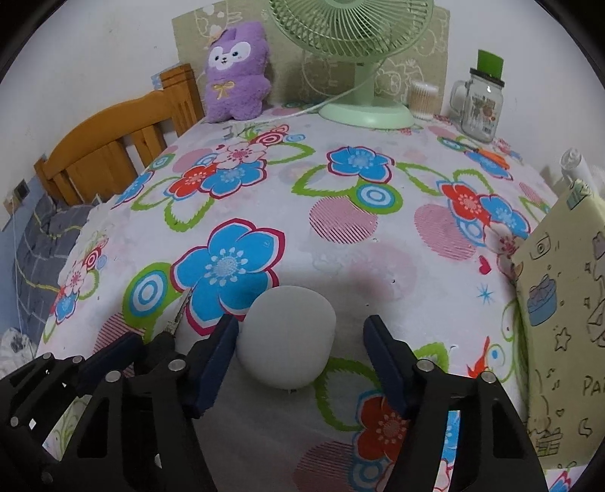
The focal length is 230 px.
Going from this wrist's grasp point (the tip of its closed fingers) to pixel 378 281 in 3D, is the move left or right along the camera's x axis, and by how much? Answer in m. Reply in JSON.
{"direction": "right", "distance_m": 0.048}

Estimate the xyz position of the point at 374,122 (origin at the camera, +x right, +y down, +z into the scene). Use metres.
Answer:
(0.113, -0.209, 0.298)

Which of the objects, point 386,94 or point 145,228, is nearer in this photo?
point 145,228

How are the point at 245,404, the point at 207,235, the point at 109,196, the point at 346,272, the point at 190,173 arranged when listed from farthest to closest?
the point at 109,196 → the point at 190,173 → the point at 207,235 → the point at 346,272 → the point at 245,404

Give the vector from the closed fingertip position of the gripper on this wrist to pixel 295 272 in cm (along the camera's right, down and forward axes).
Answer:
(-0.5, -2.8, 2.0)

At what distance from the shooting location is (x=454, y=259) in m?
0.14

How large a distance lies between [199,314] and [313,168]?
17.6 cm

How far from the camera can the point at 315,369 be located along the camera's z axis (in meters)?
0.10

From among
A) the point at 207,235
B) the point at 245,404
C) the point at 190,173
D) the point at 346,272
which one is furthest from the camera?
the point at 190,173

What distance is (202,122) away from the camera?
401 millimetres

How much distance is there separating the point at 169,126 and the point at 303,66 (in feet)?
1.19

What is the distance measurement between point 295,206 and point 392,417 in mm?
166

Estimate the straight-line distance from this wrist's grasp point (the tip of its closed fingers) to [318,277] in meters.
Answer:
0.03

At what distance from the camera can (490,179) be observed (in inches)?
8.43

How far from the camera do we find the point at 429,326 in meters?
0.12

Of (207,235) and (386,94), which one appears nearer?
(207,235)

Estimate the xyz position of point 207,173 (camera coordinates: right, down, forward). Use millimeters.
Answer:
(-109, -100, 244)

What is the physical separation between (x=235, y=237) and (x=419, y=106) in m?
0.43

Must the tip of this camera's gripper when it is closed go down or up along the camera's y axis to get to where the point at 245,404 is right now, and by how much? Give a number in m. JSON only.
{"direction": "down", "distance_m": 0.038}

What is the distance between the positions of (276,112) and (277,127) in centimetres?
9.4

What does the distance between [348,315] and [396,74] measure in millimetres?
504

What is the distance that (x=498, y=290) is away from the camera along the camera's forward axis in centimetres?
12.5

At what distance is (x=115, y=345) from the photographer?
0.09 m

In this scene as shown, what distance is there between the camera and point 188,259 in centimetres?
16.3

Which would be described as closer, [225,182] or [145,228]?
[145,228]

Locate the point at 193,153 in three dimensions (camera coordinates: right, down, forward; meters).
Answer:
(-0.158, -0.156, 0.291)

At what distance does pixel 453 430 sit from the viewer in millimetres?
78
